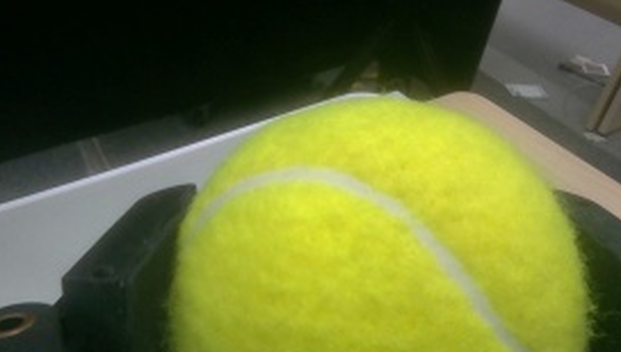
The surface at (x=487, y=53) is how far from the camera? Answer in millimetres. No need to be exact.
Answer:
1998
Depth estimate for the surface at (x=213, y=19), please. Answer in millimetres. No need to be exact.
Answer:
1146
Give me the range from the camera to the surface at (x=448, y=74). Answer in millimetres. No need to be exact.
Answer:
1403
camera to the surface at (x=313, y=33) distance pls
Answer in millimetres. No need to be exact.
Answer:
1319
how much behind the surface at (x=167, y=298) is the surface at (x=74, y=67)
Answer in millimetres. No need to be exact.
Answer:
973
